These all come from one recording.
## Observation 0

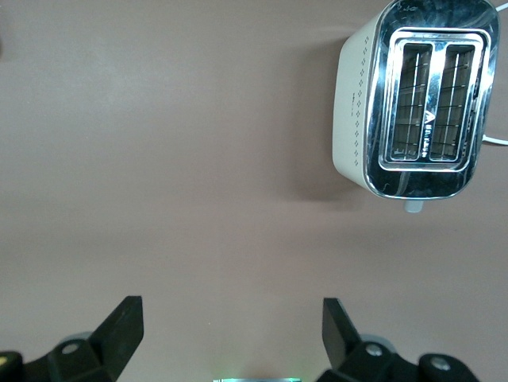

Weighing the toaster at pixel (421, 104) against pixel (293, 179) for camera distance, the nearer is the toaster at pixel (421, 104).
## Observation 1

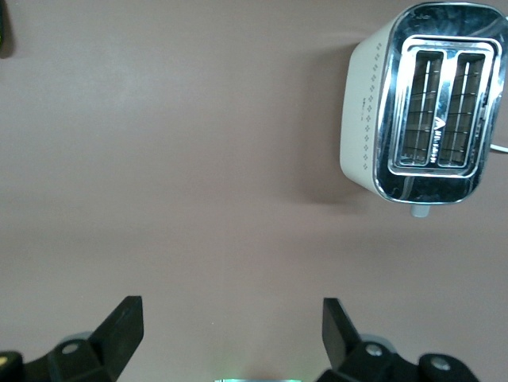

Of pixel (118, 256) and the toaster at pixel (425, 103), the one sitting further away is pixel (118, 256).
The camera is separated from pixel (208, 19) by 0.517 metres.
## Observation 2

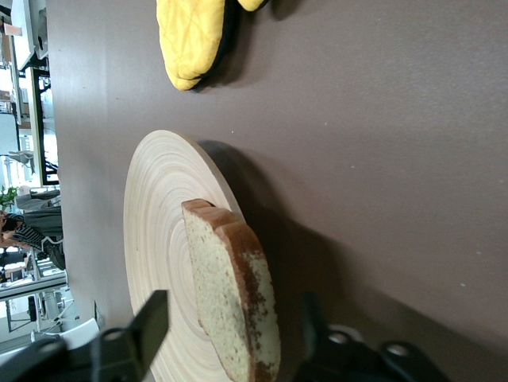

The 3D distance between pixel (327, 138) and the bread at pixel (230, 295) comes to 0.109 metres.
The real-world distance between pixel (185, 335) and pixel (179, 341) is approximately 0.017 metres.
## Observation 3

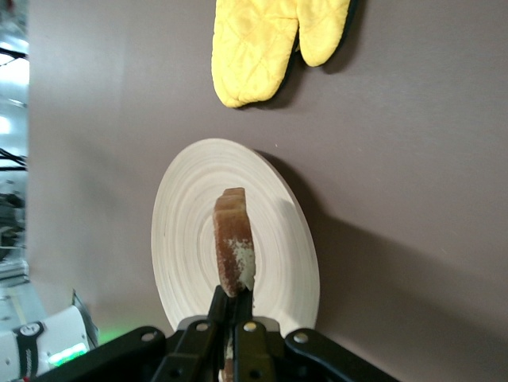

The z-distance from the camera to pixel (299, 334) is 0.110 metres.
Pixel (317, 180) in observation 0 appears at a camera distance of 0.579 metres.
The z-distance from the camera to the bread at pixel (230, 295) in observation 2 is 0.168 metres.
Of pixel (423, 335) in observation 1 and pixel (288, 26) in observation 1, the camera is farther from pixel (423, 335) in observation 1.
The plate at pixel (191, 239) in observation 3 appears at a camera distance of 0.443 metres.
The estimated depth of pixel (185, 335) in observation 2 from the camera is 0.339 metres.
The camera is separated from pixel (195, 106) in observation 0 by 0.542 metres.
